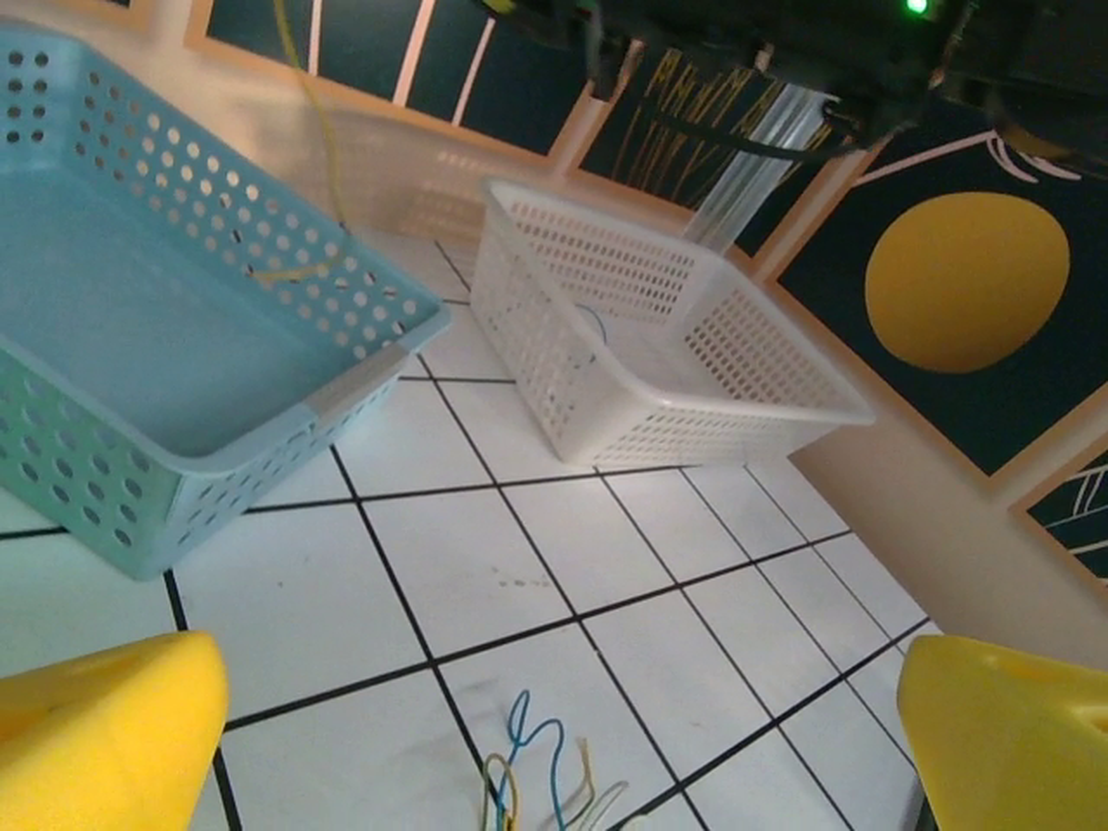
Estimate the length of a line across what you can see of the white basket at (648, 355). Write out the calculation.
True size ≈ 31.8 cm
Edge pixels: (473, 298), (837, 425)
Apparent size = √((837 − 473)² + (425 − 298)²) = 386 px
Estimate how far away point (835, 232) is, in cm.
75.3
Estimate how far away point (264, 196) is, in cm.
41.0
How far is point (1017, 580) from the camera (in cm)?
62.8
